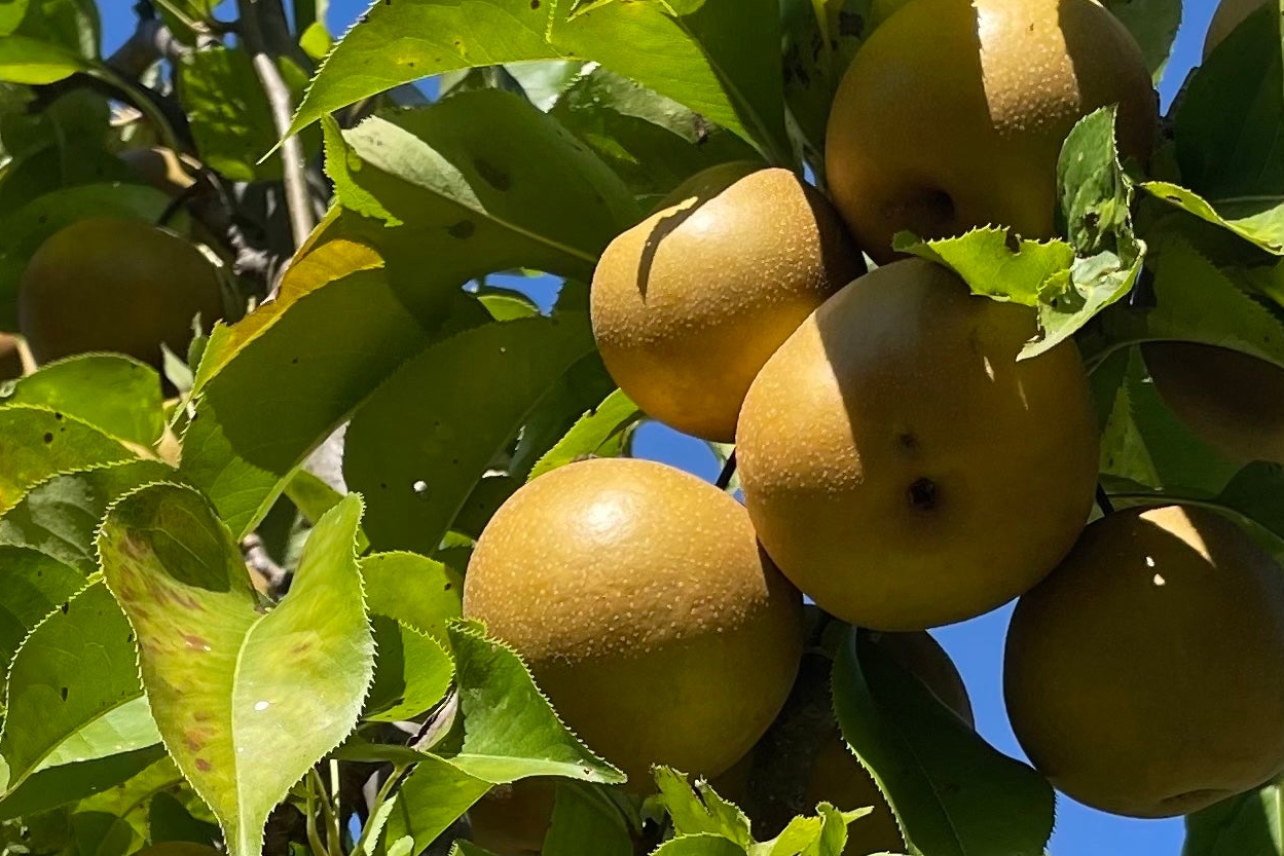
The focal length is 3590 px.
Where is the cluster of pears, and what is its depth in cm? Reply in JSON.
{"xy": [954, 413], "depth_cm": 75.1}
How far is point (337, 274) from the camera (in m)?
0.866
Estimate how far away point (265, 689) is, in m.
0.711
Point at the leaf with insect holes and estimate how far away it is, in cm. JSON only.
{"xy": [239, 653], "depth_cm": 72.8}
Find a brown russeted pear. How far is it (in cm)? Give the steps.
Pixel: (917, 450)
Endpoints: (842, 619), (982, 298)
Size in pixels = sqrt((982 - 842)^2 + (619 - 298)^2) = 350 px
Real size: about 7.4 cm
Depth = focal length * real size / size in pixels = 3590 * 7.4 / 350 = 75.9 cm
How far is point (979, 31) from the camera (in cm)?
77.5
